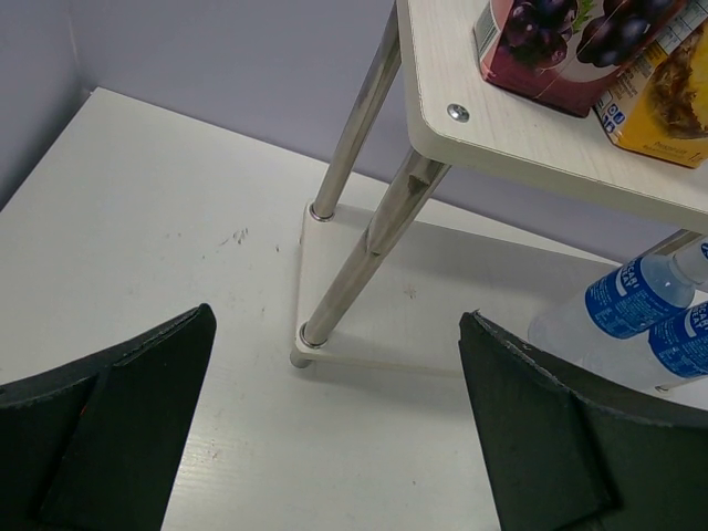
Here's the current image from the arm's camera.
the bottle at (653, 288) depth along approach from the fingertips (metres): 0.155
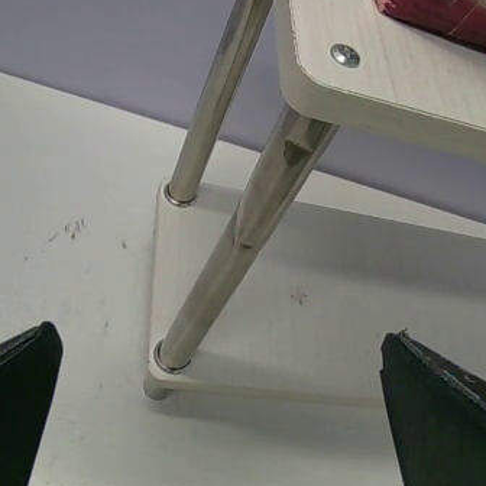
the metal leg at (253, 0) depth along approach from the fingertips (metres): 0.275
